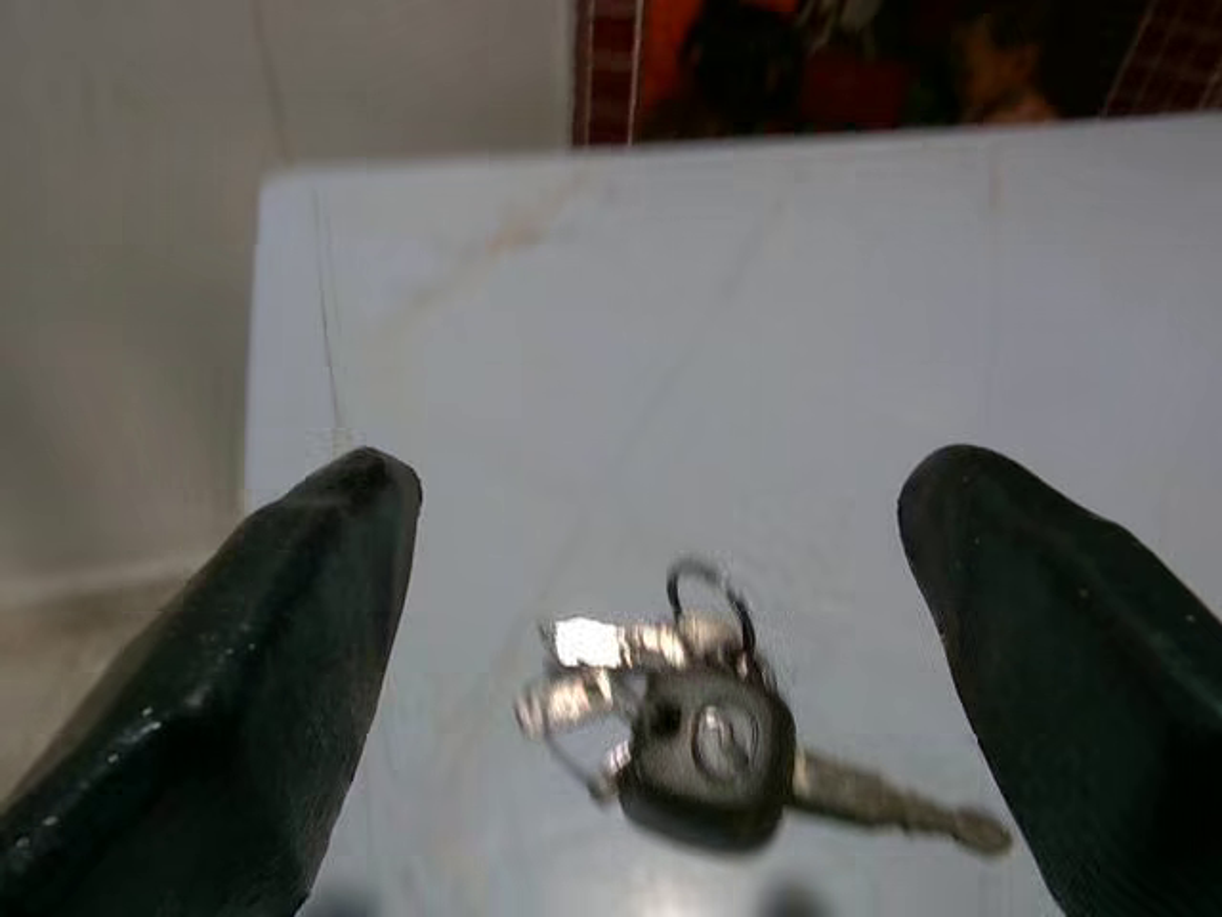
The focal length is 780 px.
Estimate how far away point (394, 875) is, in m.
0.140
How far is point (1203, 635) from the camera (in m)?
0.062
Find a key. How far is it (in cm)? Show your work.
Location: (707, 778)
Edge pixels: (691, 841), (732, 674)
Span in pixels = sqrt((732 - 691)^2 + (841 - 674)^2) = 172 px
Actual span ≈ 3.4 cm
Distance from the camera = focal length * actual span / span in pixels = 780 * 3.4 / 172 = 15.4 cm
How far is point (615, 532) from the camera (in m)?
0.213
